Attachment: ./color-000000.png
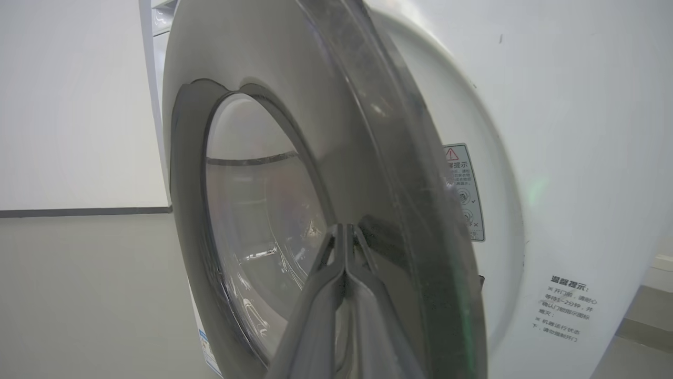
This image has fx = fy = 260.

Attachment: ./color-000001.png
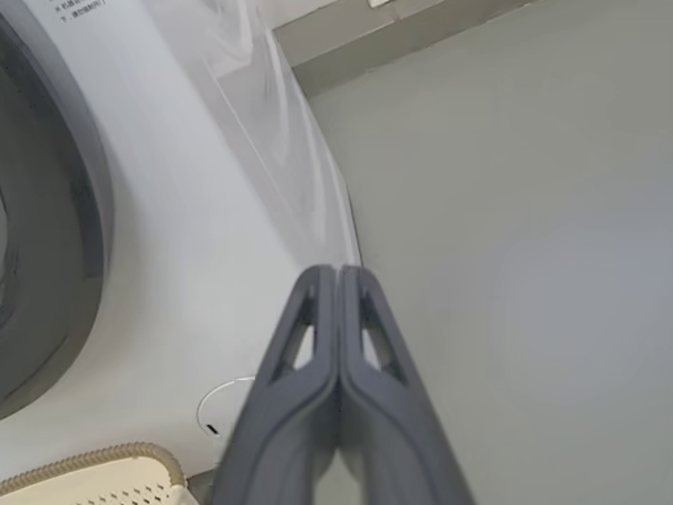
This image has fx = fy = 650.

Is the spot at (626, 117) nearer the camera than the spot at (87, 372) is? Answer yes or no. No
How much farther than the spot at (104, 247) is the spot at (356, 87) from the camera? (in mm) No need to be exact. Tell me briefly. By about 717 millimeters.
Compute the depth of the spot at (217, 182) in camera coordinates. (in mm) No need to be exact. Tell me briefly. Close to 432 millimeters.
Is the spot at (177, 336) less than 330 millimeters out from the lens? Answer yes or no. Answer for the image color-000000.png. No
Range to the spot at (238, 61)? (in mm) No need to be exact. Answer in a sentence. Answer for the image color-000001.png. I'd say 512 millimeters.
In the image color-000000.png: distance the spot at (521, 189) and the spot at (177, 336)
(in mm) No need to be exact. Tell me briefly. Straight line: 860 millimeters.
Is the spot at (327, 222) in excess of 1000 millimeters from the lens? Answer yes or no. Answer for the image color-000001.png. No
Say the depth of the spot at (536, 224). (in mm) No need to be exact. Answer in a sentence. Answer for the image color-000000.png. I'd say 164 millimeters.
